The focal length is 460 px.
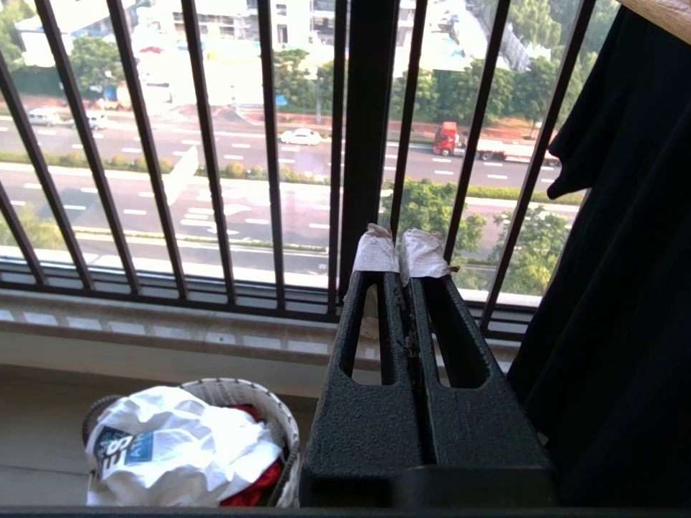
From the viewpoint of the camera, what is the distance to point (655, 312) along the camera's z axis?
1.444 ft

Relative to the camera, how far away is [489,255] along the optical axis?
107.6 centimetres

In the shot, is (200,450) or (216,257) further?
(216,257)

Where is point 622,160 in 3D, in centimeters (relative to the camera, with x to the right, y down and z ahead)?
(27.9, -9.9, 46.3)

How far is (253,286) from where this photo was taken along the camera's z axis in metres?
1.231

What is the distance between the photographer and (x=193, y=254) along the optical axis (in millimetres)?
1180

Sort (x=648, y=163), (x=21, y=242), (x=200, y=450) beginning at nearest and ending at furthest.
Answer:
(x=648, y=163), (x=200, y=450), (x=21, y=242)

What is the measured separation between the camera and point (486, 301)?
1.110 meters

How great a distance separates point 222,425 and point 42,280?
702mm

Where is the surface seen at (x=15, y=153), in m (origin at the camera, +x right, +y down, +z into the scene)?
(-0.710, -0.227, 1.026)

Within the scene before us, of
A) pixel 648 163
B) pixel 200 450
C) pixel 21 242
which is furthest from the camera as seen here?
pixel 21 242

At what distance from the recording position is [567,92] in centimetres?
79.7

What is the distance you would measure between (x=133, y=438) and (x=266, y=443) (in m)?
0.243

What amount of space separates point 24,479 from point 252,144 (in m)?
1.014

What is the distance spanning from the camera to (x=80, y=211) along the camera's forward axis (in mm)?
1116

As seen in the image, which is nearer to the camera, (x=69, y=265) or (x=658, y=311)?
(x=658, y=311)

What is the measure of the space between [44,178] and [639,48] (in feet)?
3.621

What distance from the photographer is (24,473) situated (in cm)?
119.0

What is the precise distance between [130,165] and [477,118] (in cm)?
72.3

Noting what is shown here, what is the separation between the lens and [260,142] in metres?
0.948

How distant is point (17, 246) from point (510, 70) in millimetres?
1174

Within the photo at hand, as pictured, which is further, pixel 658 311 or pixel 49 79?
pixel 49 79

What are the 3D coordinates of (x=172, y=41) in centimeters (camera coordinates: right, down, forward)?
(-30.2, -38.2, 82.9)
